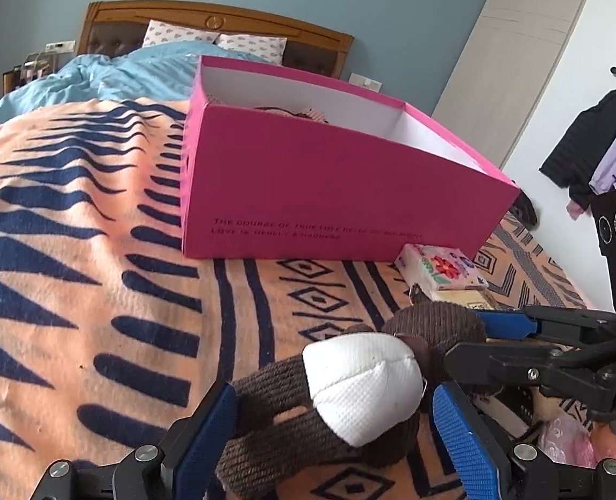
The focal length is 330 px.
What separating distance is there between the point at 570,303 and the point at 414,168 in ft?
1.23

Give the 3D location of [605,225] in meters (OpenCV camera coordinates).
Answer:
(0.181, -0.025, 0.143)

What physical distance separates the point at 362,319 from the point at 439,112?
8.415 ft

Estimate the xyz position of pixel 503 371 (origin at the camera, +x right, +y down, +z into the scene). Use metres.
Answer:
(0.080, 0.048, 0.112)

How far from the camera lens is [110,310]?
0.16 m

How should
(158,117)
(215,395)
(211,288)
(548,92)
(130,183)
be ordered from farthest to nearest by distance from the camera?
1. (548,92)
2. (158,117)
3. (130,183)
4. (211,288)
5. (215,395)

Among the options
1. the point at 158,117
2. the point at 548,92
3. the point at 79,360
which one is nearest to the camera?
the point at 79,360

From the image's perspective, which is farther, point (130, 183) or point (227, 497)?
point (130, 183)

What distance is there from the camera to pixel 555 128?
54.68 inches

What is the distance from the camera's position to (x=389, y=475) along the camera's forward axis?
0.439ft

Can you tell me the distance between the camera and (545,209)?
145.2 cm

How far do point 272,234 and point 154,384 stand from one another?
0.418ft

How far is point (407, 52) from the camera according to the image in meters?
2.05

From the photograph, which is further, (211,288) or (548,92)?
(548,92)

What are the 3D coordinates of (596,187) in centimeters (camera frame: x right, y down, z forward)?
(126.1, -34.5, 104.3)

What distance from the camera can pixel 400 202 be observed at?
0.801 ft

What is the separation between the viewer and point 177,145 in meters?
0.36

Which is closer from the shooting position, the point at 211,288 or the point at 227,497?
the point at 227,497

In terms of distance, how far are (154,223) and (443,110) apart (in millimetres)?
2558

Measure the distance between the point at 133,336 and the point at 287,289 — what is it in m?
0.11

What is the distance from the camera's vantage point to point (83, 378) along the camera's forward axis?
0.13 m

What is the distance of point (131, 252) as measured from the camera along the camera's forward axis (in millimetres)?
206

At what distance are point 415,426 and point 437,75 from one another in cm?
268.6
